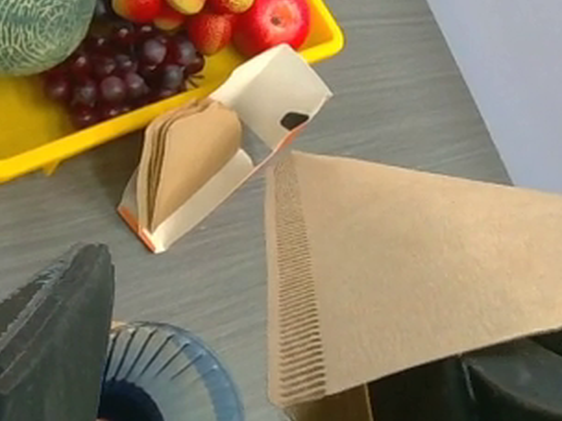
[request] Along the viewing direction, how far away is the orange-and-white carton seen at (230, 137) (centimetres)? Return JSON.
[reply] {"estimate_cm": 59.7}
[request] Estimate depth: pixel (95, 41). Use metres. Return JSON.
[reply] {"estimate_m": 0.562}
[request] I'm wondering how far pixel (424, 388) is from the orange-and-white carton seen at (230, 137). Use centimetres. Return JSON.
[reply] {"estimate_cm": 50.8}
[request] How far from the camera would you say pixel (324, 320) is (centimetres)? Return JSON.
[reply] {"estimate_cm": 11.6}
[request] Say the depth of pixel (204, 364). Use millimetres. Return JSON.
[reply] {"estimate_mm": 357}
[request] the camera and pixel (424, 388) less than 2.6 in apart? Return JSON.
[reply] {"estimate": false}
